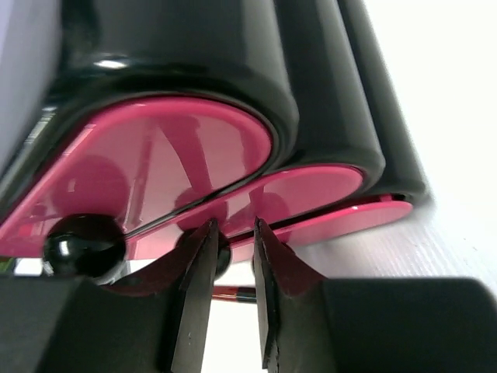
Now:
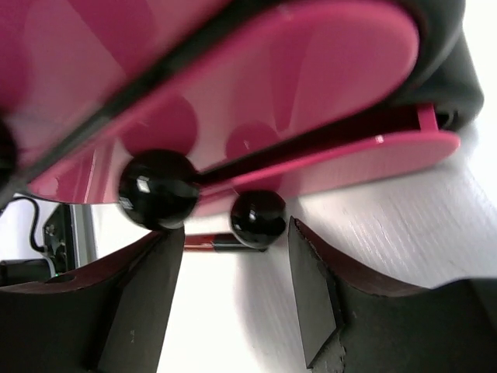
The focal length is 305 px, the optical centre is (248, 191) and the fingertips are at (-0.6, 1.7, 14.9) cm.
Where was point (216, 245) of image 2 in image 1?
[238, 296]
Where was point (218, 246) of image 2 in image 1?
[240, 298]
